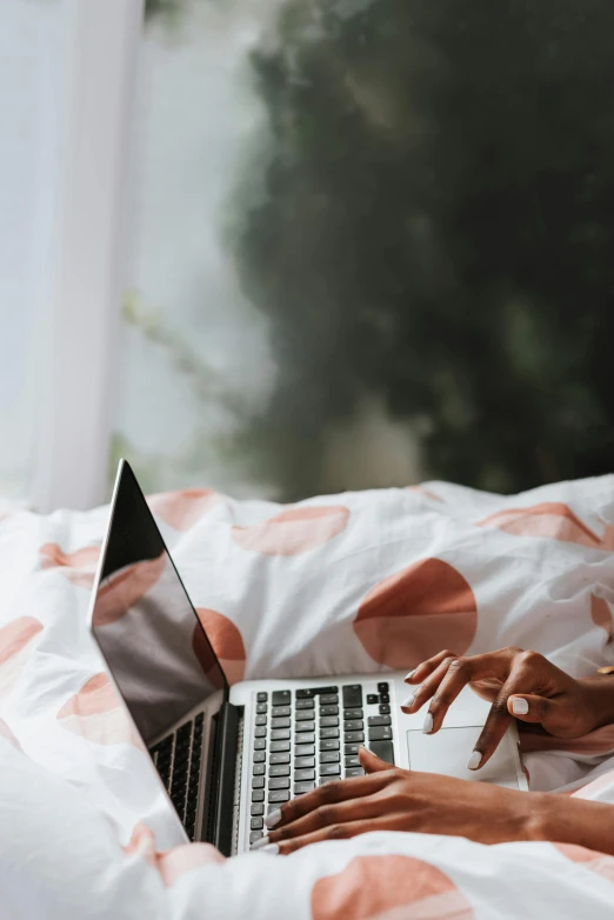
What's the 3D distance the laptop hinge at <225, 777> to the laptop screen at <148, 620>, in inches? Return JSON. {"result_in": 5.7}
